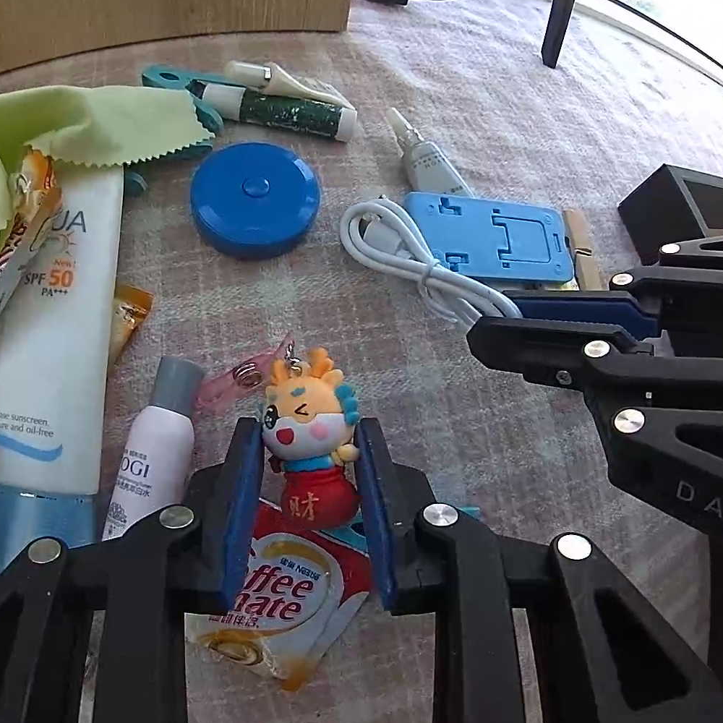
**Question:** For a person standing opposite the camera and facing it, which side of the sunscreen tube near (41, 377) is the blue lid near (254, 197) on from their point of view, left or right?
**Answer:** left

**Question:** Putting the blue lid and the sunscreen tube in a lunchbox without changing their sideways order in the image, on which side does the sunscreen tube end up: right or left?
**Answer:** left

**Question:** If a point cloud filter discards everything nearer than a cutoff distance, which of the blue lid or the sunscreen tube could survive while the other is cut?
**Answer:** the blue lid

